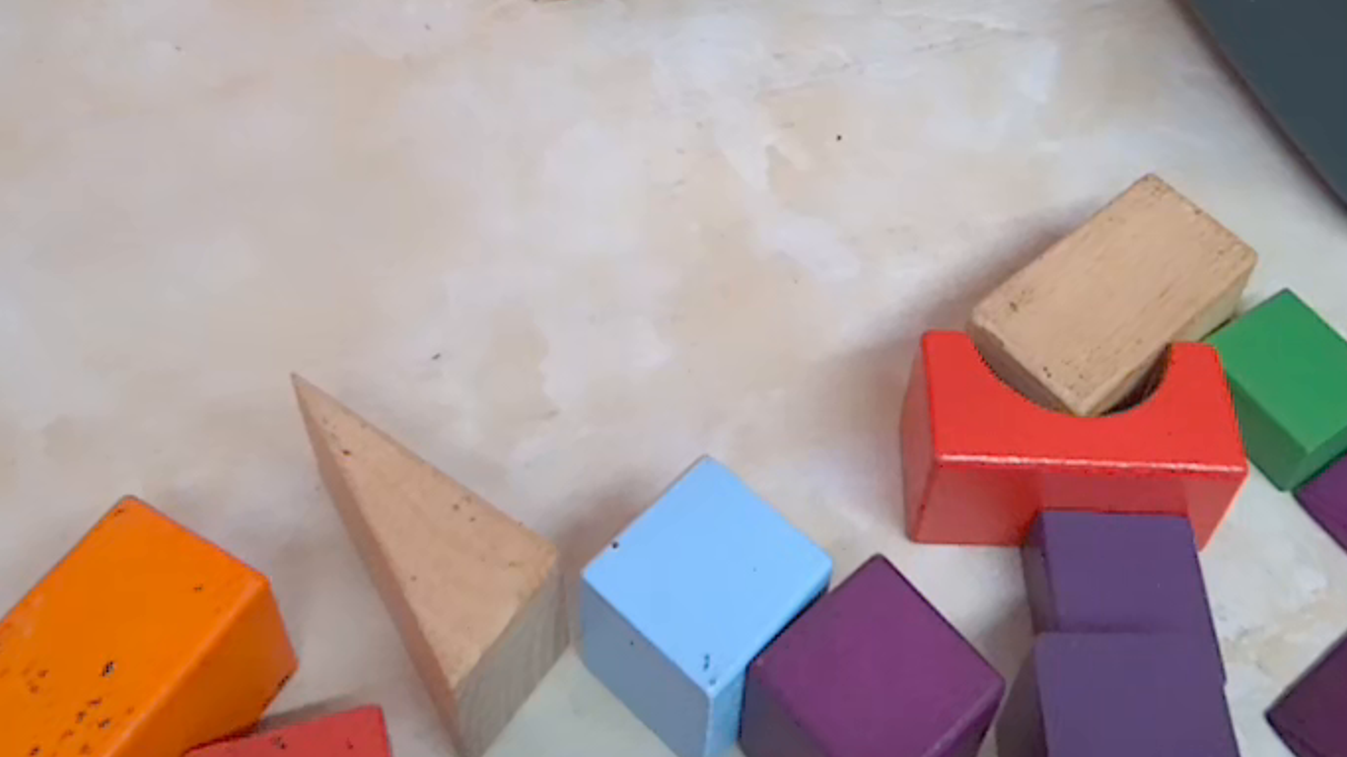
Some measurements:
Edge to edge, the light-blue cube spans four centimetres.
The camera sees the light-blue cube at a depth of twenty-one centimetres.
